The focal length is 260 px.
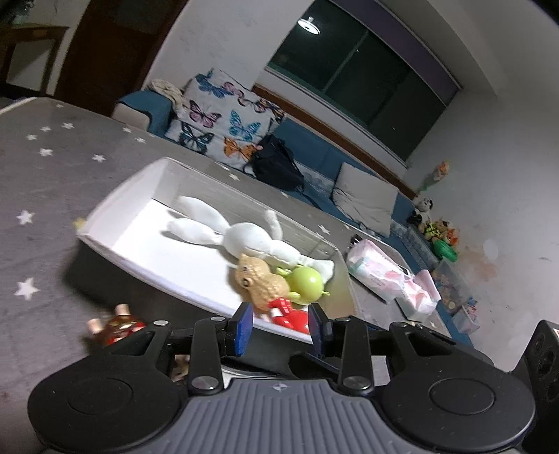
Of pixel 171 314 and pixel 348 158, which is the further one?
pixel 348 158

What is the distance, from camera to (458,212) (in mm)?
2065

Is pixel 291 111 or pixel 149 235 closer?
pixel 149 235

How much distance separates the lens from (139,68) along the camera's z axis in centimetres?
147.9

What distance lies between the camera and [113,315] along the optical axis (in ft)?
0.63

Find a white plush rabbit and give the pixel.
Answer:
(252, 241)

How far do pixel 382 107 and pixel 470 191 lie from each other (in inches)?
52.42

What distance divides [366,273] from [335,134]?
194.6 cm

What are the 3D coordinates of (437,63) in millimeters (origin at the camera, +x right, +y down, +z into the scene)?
(1841, -2159, 2065)

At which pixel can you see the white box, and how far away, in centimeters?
(105,224), 19.4 centimeters

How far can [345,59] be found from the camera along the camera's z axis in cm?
210.4

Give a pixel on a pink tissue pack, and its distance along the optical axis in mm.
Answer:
[376,271], 485 mm

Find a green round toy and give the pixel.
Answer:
(306,283)

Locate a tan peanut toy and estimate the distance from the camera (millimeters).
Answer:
[260,279], 287 millimeters

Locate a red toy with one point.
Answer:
(290,316)

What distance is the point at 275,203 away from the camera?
557 mm

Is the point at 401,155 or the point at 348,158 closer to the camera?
the point at 348,158

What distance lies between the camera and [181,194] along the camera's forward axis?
32.9 cm

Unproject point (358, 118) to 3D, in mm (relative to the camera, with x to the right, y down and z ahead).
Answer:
(857, -1415, 2544)

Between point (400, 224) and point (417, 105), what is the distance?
1.52m

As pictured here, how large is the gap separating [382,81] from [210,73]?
1924mm

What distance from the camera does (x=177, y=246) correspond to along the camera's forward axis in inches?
11.75

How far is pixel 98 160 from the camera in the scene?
32.6 cm
